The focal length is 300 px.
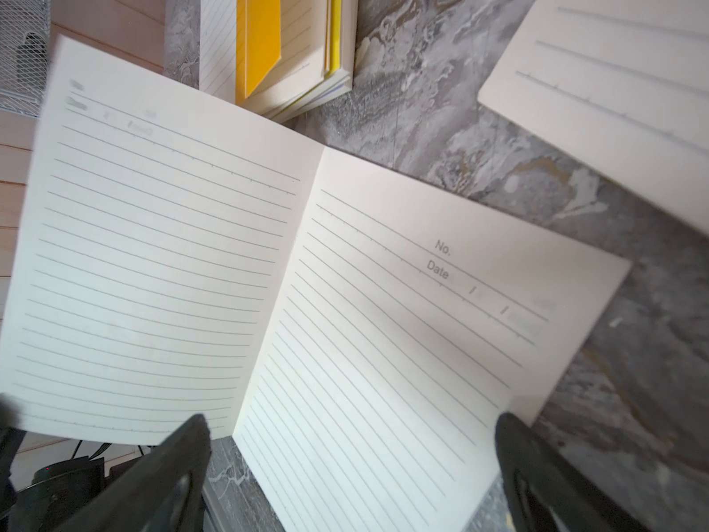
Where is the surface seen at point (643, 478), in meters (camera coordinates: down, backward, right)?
(0.050, -0.076, 0.073)

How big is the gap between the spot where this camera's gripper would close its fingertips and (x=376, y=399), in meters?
0.047

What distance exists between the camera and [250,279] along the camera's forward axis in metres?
0.183

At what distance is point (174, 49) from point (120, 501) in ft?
1.795

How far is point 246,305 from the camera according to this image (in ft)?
0.617

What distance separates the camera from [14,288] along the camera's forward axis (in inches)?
5.90

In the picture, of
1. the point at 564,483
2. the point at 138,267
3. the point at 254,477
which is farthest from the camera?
the point at 254,477

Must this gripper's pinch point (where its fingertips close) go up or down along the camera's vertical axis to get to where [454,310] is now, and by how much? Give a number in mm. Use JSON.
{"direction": "up", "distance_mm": 34}

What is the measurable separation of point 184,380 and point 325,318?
0.328ft

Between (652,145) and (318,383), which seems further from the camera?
(318,383)

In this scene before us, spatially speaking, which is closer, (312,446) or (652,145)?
(652,145)

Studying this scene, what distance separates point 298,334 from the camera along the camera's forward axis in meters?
0.187

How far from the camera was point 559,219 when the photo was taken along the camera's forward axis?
89 mm

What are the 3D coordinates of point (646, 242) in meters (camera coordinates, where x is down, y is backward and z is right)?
(-0.006, -0.075, 0.075)

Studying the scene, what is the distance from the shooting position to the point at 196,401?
0.647ft

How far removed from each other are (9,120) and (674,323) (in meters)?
0.710

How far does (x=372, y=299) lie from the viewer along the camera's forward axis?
144 millimetres

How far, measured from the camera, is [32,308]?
0.504 feet

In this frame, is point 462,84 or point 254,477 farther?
point 254,477

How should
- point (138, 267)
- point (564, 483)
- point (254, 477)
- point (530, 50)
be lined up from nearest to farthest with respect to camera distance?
1. point (564, 483)
2. point (530, 50)
3. point (138, 267)
4. point (254, 477)

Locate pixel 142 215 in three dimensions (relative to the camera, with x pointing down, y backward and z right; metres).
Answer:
(-0.024, -0.153, -0.109)

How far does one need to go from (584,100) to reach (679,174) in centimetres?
3.0

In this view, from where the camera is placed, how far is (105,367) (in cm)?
16.8

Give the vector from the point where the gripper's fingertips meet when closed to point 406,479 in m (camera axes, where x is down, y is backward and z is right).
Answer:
(0.036, -0.033, 0.021)

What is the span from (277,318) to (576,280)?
0.558ft

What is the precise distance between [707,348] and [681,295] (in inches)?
0.47

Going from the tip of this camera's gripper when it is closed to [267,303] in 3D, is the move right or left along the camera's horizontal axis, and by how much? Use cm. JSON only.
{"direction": "left", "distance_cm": 5.8}
